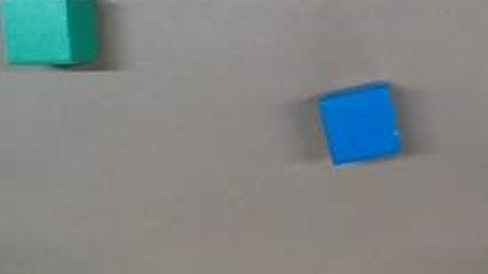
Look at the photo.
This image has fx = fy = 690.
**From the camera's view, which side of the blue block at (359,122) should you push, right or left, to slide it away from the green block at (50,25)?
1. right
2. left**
2.

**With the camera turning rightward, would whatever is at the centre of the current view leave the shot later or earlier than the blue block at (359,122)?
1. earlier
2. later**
1.

